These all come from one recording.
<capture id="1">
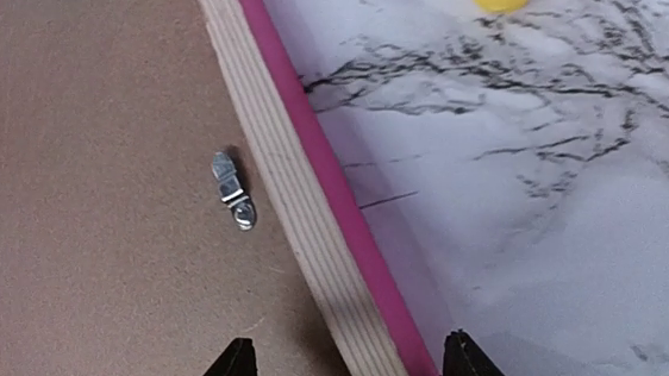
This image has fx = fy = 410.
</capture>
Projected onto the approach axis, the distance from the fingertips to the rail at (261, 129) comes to 4.0 cm.
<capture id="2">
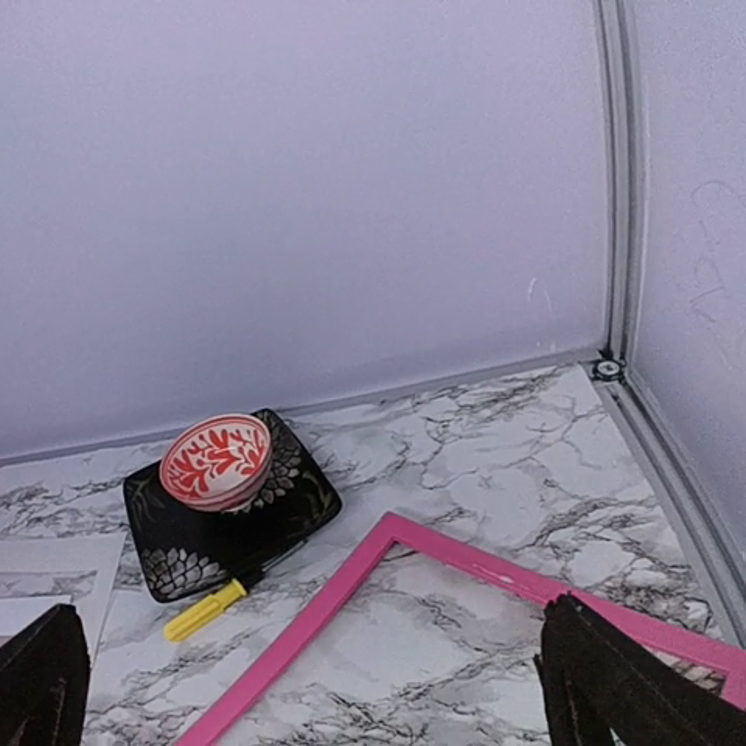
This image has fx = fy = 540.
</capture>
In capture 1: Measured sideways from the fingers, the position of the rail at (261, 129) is 2.4 cm to the left.
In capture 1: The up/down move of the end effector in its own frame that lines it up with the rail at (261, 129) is 4.5 cm up.
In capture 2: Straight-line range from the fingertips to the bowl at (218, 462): 43.0 cm.
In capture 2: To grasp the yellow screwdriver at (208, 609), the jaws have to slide left.
